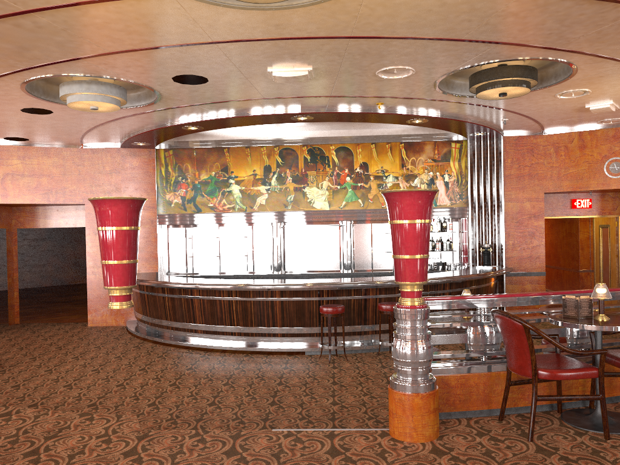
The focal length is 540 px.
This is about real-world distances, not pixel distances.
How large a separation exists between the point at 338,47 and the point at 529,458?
4.01 meters

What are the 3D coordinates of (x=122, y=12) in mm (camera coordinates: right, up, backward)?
(-1545, 1870, -4412)

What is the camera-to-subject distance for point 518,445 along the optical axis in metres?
3.36

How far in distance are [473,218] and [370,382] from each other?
5.39 meters

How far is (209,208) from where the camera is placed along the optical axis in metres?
10.9

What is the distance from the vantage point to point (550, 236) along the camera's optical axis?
14.4 m

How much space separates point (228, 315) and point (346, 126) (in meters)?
4.42

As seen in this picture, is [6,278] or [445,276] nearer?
[445,276]

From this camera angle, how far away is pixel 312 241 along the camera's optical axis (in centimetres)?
1102

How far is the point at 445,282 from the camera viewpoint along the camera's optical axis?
8452mm

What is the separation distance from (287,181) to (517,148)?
177 inches

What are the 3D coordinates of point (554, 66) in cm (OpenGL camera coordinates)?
(309, 219, -676)

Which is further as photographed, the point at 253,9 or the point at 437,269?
the point at 437,269

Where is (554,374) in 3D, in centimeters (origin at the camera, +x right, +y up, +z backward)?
(155, -86, -341)

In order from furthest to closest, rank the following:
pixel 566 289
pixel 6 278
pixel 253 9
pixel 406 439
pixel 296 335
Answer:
1. pixel 6 278
2. pixel 566 289
3. pixel 296 335
4. pixel 253 9
5. pixel 406 439

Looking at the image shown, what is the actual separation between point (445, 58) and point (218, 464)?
4622 mm

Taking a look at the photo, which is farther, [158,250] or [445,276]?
[158,250]

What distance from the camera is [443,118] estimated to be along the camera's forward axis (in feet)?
28.1

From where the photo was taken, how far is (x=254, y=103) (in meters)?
7.54

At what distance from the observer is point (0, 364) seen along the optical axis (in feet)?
25.0

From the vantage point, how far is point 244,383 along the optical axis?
250 inches

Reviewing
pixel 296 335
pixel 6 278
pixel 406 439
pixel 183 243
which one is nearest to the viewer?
pixel 406 439

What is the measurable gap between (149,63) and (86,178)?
5721 mm
